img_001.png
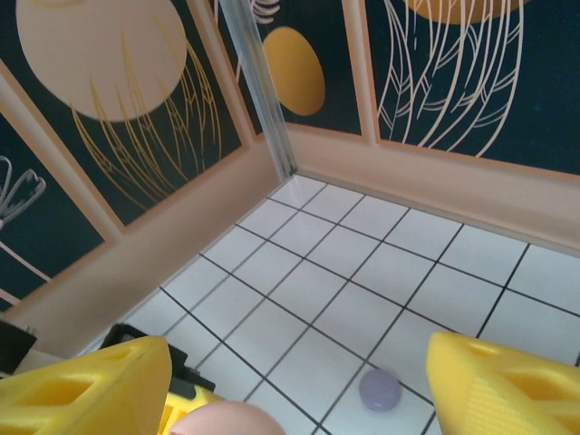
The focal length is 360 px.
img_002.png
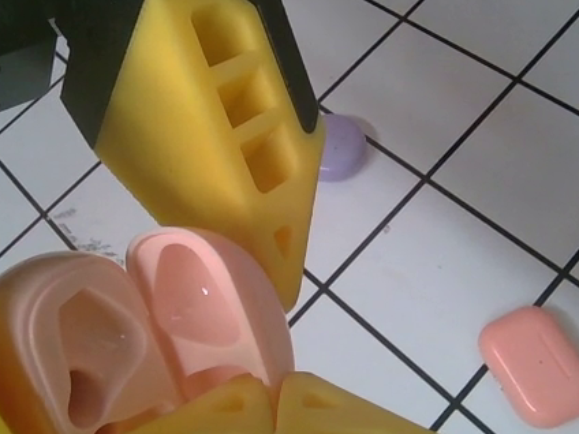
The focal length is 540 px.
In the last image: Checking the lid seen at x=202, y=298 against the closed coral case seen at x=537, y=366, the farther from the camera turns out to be the closed coral case.
